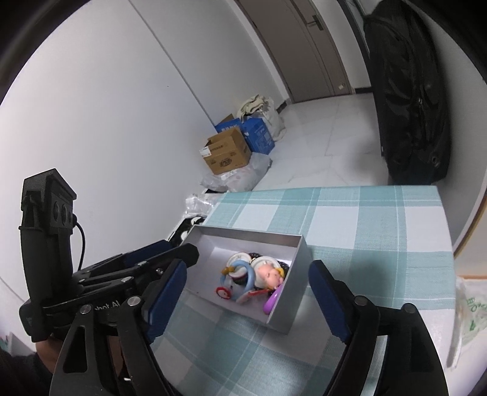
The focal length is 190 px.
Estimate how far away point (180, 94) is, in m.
1.04
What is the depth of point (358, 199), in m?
0.26
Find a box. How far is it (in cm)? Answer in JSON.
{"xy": [217, 244], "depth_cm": 30.9}
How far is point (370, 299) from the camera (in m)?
0.15
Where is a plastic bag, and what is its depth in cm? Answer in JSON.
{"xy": [242, 179], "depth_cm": 111.5}
